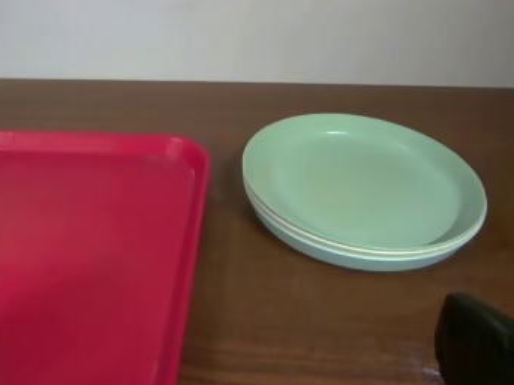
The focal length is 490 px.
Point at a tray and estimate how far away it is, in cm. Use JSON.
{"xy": [45, 219], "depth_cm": 38.7}
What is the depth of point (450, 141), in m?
0.478
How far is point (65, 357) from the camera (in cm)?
28.0
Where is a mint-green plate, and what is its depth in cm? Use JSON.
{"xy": [354, 180], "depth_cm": 41.3}
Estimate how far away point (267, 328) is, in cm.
29.5
